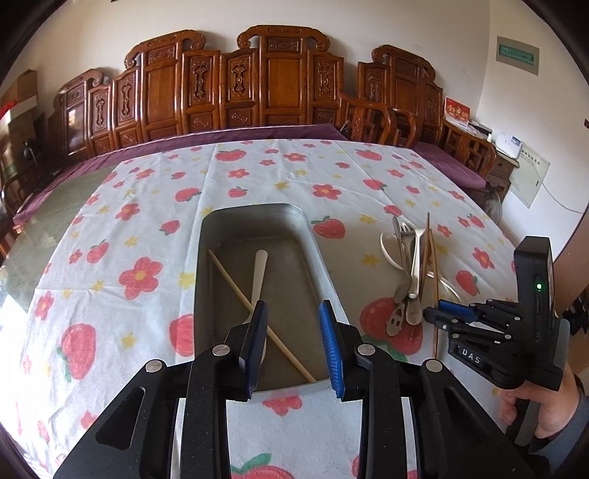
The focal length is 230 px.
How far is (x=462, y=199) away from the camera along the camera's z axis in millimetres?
472

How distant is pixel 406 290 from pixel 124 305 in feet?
1.114

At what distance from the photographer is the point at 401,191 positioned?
0.447 m

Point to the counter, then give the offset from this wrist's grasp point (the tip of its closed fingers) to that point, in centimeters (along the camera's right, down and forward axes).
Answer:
[110,258], offset (-28.0, -2.3, 13.2)

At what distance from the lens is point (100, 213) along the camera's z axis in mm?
339

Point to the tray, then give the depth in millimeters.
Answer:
(199, 295), 188 millimeters

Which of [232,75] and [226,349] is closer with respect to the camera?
[226,349]

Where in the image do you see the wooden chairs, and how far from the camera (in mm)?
[280,81], 995 mm

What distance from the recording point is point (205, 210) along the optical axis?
351mm

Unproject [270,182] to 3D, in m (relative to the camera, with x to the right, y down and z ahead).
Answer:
(-0.046, -0.133, 0.425)

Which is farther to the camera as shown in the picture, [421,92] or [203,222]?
[421,92]

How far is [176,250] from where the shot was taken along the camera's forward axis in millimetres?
285

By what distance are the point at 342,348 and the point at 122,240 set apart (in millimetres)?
370

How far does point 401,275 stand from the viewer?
0.914ft

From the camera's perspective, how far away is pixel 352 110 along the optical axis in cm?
98.0

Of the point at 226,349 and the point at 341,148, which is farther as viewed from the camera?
the point at 341,148

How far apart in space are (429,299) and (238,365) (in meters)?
0.264

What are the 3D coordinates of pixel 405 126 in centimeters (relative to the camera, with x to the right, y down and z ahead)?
(50.8, -56.7, 82.7)

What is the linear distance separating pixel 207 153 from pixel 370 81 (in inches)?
45.94

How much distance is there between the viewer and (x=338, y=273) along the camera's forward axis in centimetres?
27.5
